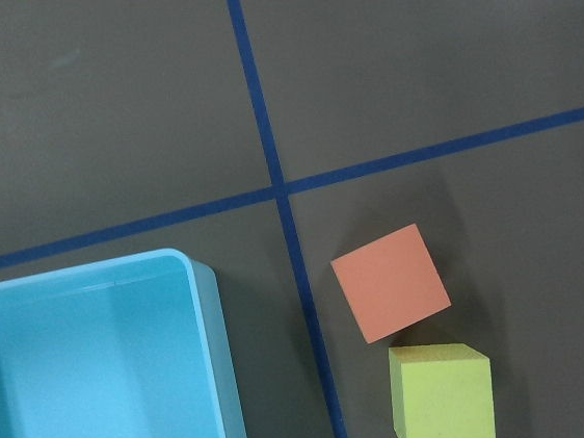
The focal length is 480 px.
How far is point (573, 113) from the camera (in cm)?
38.7
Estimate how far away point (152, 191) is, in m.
0.389
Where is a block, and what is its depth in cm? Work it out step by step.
Position in the image: (389, 278)
Endpoints: (349, 302), (433, 264)
Span in the image = √((433 − 349)² + (302 − 264)²) = 92 px
Actual span ≈ 6.3 cm
Distance from the camera = focal length × actual span ÷ span in the image = 480 × 6.3 ÷ 92 = 32.9 cm
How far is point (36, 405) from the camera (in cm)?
38.7
